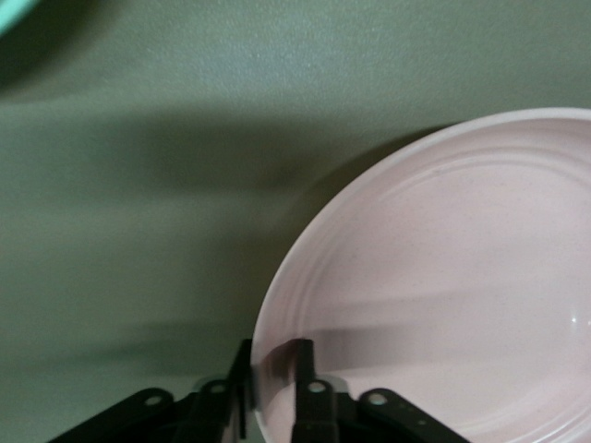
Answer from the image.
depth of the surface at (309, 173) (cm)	13.5
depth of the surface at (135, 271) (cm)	14.2
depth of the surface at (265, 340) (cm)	13.3
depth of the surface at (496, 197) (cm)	13.9
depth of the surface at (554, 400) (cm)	17.7
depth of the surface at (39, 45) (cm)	11.4
